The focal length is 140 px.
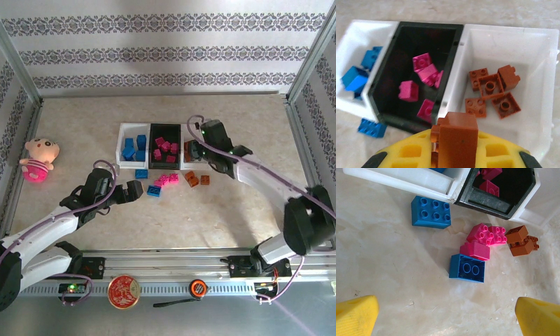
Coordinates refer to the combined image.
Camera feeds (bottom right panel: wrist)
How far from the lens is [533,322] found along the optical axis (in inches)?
3.01

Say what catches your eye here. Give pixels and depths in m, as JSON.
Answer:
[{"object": "upturned blue lego", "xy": [467, 268], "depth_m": 0.187}]

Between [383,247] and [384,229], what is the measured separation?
0.02 m

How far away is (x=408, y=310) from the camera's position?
156 millimetres

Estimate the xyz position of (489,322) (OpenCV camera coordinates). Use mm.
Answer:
(70, 112, 220)

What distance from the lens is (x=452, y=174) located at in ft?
0.55

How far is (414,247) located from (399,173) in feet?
0.27

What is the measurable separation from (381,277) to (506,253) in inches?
9.04

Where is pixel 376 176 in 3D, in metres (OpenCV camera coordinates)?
(-0.066, -0.073, 0.129)

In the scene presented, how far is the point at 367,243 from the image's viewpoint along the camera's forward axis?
0.475 feet

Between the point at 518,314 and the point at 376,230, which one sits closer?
the point at 518,314

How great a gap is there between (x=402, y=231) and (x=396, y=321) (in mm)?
102

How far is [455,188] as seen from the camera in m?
0.17

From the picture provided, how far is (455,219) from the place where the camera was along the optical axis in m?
0.21

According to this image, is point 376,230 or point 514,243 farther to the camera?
point 514,243

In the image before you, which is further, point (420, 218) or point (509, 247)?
point (509, 247)

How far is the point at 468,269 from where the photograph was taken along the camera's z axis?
186 mm

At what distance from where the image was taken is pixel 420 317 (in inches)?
6.38
